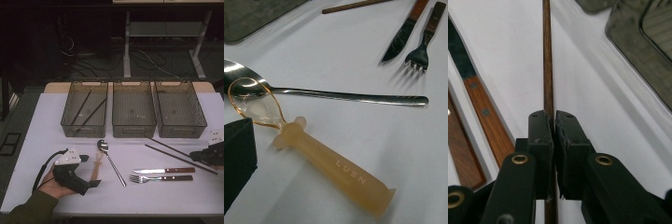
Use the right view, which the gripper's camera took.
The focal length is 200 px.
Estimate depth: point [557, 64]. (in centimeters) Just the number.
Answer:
18.0
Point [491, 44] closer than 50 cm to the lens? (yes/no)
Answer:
Yes
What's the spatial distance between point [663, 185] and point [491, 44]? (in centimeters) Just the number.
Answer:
17.7
